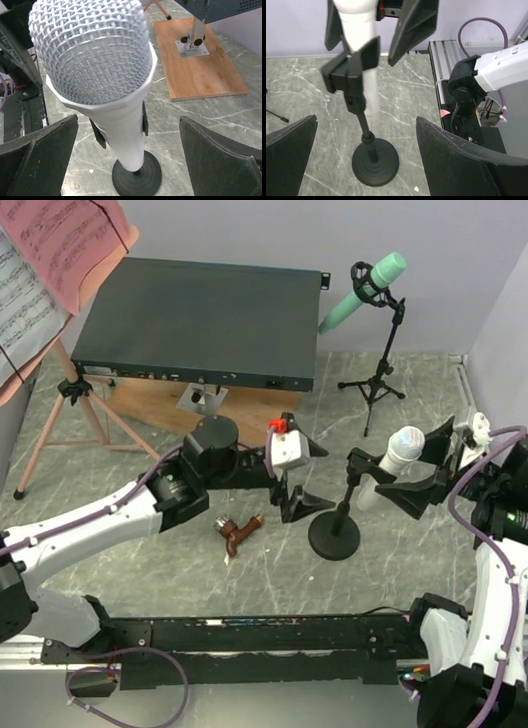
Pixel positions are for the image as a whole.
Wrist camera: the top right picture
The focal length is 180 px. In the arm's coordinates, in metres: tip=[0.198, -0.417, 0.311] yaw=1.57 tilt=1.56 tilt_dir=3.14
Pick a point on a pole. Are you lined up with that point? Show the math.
Pole: pixel (365, 122)
Where the gripper would land if lowered straight down: (386, 191)
Gap right in the picture: about -0.013 m
Gap up in the picture: about 0.045 m
Picture right, in the arm's axes = (cos(yaw), sin(yaw)) = (cos(1.57), sin(1.57)) = (0.001, 1.000)
Picture up, in the arm's axes = (-sin(yaw), cos(yaw)) = (-1.000, 0.001)
Move = gap right * picture right + gap up * picture up = -0.013 * (0.001, 1.000) + 0.045 * (-1.000, 0.001) = (-0.045, -0.013) m
Goal = tip + move = (0.198, -0.417) + (-0.045, -0.013) = (0.153, -0.430) m
Length of the move = sqrt((-0.045)^2 + (-0.013)^2) = 0.047 m
Lined up (within 0.02 m)? 0.047 >= 0.02, so no
